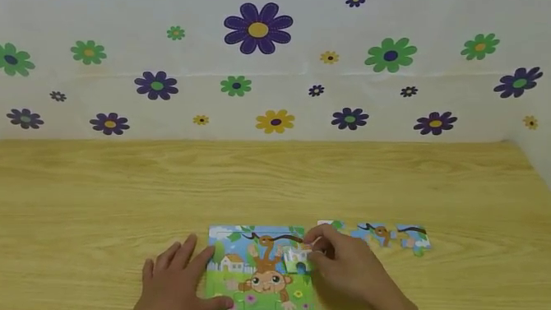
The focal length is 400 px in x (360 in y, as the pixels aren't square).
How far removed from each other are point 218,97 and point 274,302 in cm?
35.5

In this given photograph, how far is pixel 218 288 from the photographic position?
1.914ft

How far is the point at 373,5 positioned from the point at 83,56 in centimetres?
43.3

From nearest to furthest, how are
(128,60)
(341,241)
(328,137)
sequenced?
(341,241)
(128,60)
(328,137)

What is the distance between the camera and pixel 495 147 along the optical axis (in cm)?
78.1

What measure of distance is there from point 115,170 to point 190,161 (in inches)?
5.36

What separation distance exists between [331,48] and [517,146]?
0.417 meters

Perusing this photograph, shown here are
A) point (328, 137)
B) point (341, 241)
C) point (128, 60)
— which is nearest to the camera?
point (341, 241)

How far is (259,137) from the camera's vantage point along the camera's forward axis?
0.765 metres

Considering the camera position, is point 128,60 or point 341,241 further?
point 128,60

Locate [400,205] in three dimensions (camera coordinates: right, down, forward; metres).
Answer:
(0.197, 0.086, 0.692)

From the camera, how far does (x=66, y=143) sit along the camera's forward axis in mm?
742

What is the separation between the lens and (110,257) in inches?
23.88

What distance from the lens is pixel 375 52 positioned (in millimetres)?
619

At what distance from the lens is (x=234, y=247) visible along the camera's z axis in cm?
62.6

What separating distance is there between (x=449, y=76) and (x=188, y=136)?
0.460 metres

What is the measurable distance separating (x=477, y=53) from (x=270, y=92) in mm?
318

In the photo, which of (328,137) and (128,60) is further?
(328,137)

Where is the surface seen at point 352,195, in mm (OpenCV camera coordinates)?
(126, 71, 702)

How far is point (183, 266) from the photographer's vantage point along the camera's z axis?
563 millimetres

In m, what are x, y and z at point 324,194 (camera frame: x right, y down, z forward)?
(0.080, 0.071, 0.705)

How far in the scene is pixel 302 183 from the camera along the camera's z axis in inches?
28.30
